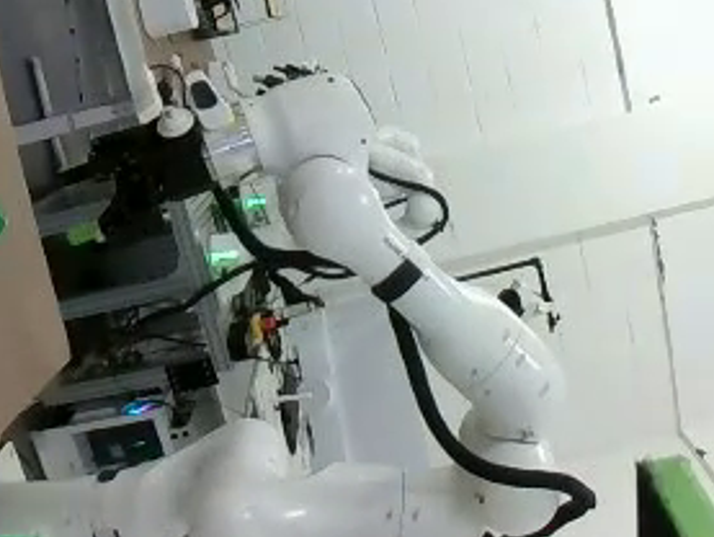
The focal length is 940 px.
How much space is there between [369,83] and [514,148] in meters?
0.755

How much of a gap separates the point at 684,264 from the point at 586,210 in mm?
588

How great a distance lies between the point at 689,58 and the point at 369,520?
12.367 feet

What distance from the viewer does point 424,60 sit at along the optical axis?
14.173ft

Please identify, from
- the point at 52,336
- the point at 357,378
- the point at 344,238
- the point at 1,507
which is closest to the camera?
the point at 344,238

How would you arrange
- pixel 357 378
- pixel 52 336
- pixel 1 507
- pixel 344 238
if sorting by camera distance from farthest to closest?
pixel 357 378 > pixel 52 336 > pixel 1 507 > pixel 344 238

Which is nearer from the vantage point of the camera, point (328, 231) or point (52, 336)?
point (328, 231)

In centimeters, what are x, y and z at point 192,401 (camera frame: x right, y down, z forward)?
(-53.0, 43.1, 296.3)

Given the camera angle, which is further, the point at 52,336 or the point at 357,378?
the point at 357,378

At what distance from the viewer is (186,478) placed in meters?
1.095

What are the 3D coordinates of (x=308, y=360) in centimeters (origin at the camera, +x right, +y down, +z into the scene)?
(-15.7, 29.6, 300.4)

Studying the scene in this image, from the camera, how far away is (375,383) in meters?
3.005

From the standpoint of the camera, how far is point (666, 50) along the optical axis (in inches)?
166.02

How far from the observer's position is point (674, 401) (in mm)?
4684

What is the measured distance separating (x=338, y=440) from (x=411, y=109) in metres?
1.939

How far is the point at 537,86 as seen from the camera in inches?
169.84

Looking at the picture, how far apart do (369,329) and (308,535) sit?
1.948m

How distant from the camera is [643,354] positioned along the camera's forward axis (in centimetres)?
462.6

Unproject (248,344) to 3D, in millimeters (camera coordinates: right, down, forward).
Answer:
(-327, 232, 2812)

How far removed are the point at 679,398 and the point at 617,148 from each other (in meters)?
1.372

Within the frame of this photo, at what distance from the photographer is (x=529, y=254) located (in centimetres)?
453.1

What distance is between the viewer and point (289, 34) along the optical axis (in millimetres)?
4339

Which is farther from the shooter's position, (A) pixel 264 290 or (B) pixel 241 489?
(A) pixel 264 290
